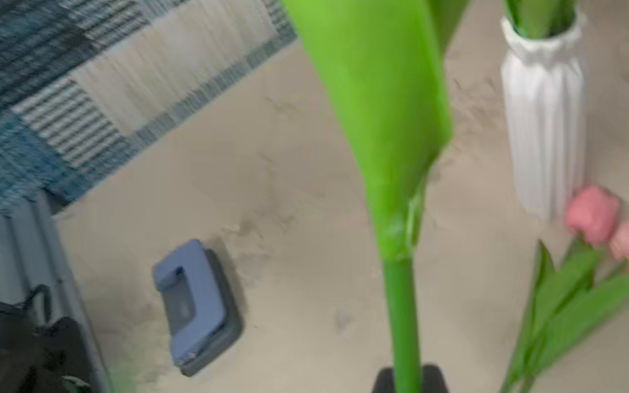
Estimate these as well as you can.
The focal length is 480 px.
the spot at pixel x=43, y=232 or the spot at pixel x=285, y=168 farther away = spot at pixel x=43, y=232
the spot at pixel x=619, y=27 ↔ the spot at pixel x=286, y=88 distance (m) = 0.425
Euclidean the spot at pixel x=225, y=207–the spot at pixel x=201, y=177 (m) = 0.064
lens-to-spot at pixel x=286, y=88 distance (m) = 0.646
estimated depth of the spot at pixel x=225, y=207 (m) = 0.561
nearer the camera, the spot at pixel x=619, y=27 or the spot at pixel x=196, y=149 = spot at pixel x=619, y=27
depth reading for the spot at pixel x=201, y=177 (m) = 0.604
